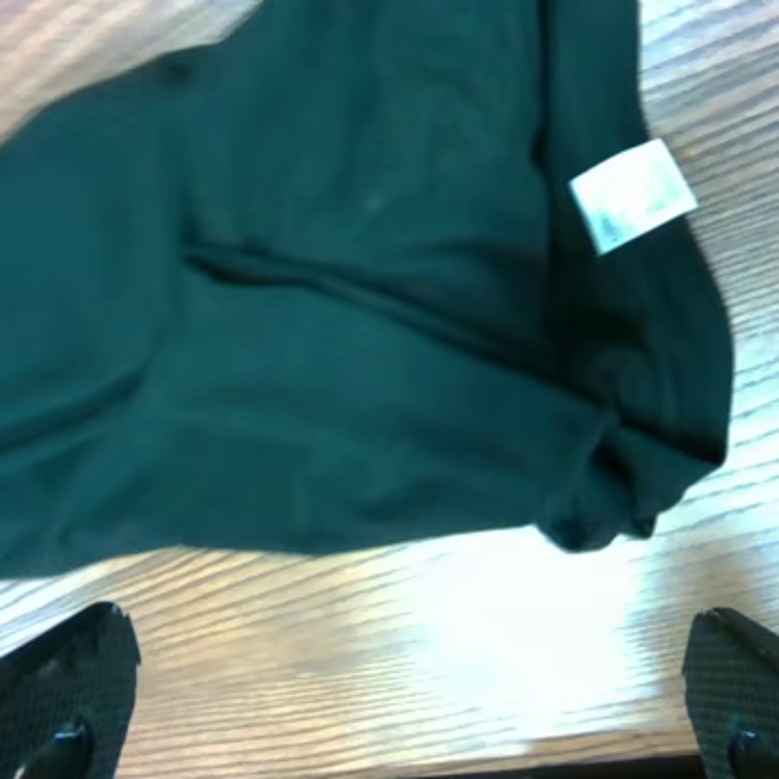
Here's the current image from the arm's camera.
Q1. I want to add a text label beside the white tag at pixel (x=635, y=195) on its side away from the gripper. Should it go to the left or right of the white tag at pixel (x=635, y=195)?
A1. Right.

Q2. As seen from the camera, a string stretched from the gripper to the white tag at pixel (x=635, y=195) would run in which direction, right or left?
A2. Right.

